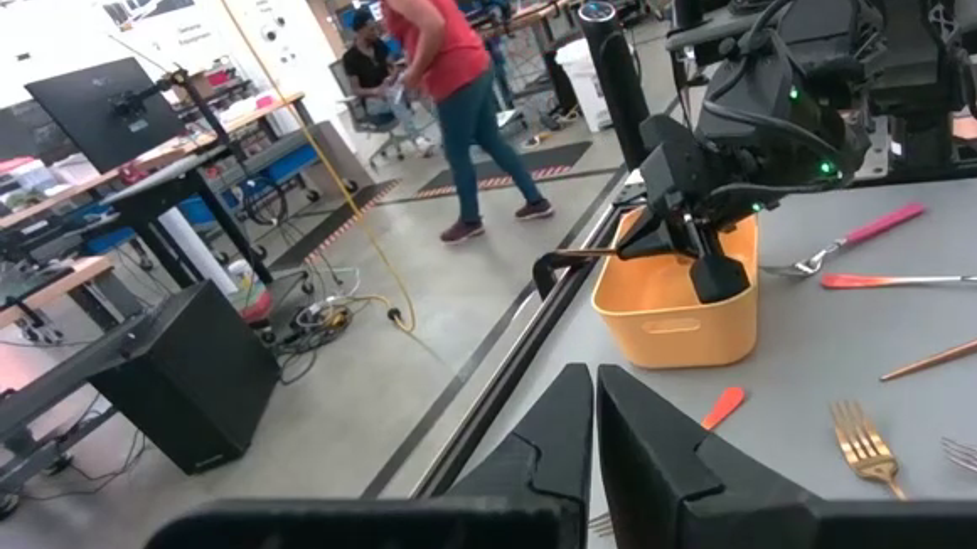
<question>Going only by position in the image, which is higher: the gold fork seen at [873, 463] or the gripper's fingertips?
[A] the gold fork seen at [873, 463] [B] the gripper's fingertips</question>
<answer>B</answer>
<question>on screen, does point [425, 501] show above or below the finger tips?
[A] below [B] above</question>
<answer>A</answer>
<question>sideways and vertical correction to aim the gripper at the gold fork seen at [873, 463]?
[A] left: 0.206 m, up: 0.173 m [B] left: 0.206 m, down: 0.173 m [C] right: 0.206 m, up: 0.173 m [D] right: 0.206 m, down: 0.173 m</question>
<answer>D</answer>
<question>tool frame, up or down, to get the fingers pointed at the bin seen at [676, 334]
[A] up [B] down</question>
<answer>B</answer>
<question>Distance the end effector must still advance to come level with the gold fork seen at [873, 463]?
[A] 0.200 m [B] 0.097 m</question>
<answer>A</answer>
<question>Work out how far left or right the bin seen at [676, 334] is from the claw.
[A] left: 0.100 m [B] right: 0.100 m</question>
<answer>B</answer>
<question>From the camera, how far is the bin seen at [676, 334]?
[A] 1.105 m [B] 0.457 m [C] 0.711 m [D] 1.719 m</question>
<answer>B</answer>
